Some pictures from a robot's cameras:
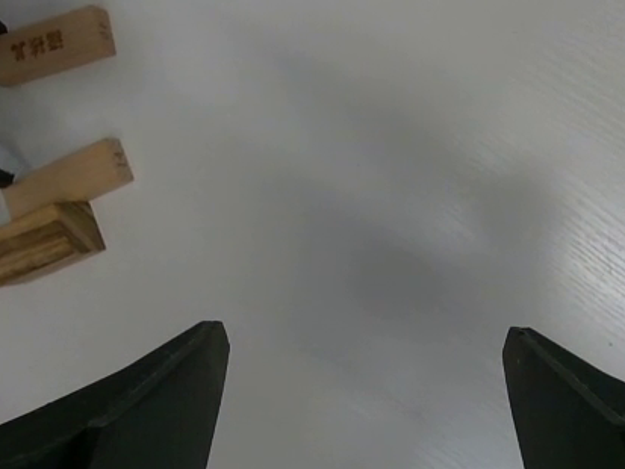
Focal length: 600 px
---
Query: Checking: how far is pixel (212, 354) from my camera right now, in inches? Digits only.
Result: 5.7
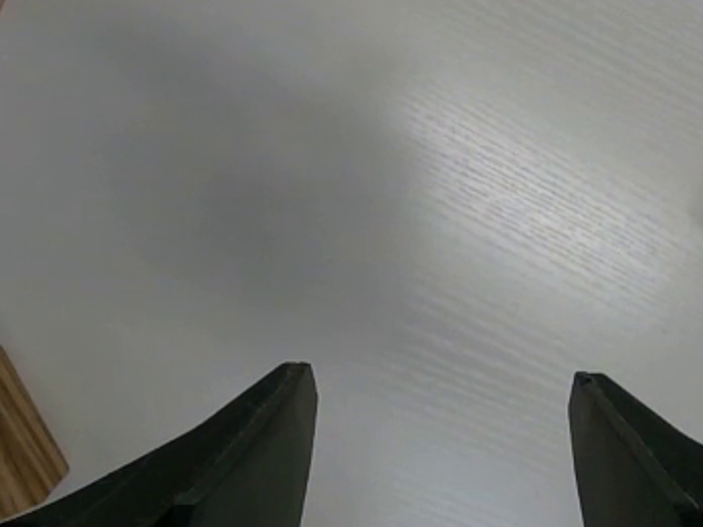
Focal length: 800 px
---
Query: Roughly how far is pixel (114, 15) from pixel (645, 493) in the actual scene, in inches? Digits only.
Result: 11.0
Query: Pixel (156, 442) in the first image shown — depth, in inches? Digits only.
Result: 4.2
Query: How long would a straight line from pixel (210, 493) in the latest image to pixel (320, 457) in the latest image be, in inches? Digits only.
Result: 10.1
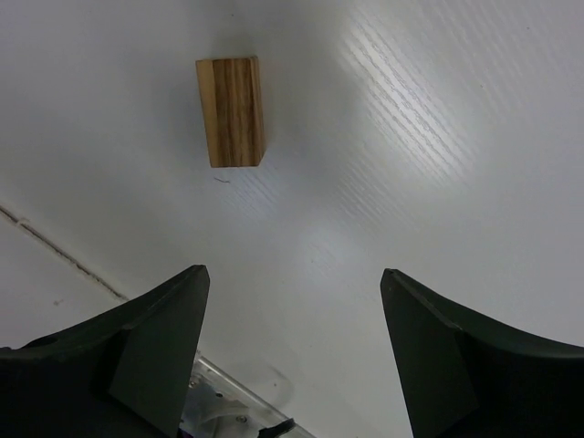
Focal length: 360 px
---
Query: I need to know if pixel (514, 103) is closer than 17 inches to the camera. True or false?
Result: True.
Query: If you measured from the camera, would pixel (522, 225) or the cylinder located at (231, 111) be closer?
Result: cylinder located at (231, 111)
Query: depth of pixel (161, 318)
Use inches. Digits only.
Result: 3.9
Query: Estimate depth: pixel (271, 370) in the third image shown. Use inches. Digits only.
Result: 13.0
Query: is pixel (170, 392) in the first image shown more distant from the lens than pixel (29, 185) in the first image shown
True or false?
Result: False.
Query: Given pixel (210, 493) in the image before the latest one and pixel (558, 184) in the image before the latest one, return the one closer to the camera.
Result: pixel (210, 493) in the image before the latest one
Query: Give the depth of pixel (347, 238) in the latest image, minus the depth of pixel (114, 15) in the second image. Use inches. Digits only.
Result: -1.9
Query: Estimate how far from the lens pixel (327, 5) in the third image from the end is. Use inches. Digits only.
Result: 12.1
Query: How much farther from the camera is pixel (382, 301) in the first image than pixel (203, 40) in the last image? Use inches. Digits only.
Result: 3.8
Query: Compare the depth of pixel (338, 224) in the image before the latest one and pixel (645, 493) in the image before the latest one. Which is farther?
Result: pixel (338, 224) in the image before the latest one
